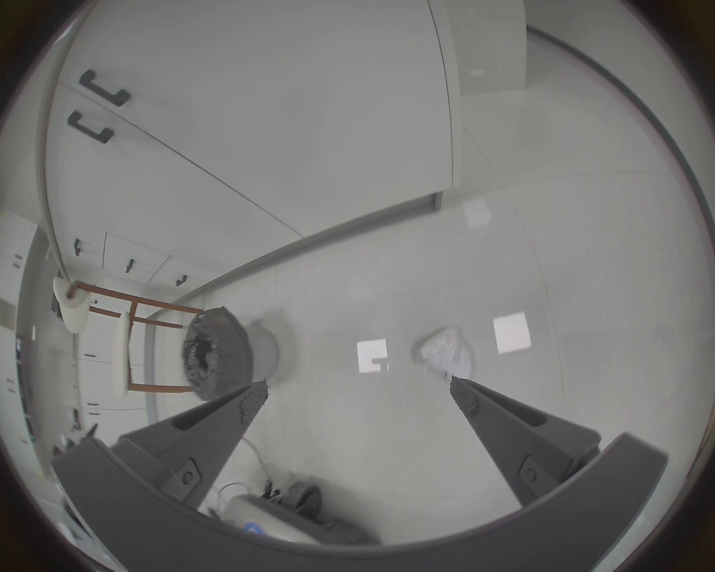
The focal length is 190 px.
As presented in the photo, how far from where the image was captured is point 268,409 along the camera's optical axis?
56.4 cm

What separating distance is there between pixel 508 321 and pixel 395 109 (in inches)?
18.53

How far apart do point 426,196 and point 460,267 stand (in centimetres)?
20.8

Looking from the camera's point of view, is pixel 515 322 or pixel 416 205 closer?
pixel 515 322

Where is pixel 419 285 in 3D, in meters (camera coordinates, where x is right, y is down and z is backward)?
(0.162, -0.002, -0.475)

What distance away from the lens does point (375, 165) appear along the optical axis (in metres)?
0.31

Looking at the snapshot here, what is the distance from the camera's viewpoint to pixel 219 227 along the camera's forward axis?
0.40m

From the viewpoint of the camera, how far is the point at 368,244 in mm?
563

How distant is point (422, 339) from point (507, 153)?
648 mm

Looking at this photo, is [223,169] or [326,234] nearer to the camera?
[223,169]

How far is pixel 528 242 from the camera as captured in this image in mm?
379

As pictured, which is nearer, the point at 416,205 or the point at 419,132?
the point at 419,132

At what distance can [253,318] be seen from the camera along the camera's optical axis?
69.1cm

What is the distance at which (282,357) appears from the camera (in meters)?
0.59

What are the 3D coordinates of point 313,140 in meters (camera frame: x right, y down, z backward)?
(-0.064, -0.221, -0.246)

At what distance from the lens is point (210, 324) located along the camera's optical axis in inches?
16.26

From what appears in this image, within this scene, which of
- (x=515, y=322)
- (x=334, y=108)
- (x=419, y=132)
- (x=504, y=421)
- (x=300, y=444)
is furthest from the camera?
(x=300, y=444)

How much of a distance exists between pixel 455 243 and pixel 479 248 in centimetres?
6.2

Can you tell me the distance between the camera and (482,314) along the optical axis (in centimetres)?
39.6

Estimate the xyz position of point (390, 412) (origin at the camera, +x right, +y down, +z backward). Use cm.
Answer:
(8.7, 31.4, -42.1)

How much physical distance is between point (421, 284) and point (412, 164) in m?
0.28

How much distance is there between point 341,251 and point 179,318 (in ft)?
4.19

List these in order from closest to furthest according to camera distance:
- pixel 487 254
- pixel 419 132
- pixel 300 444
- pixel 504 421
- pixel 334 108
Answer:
pixel 504 421, pixel 334 108, pixel 419 132, pixel 487 254, pixel 300 444
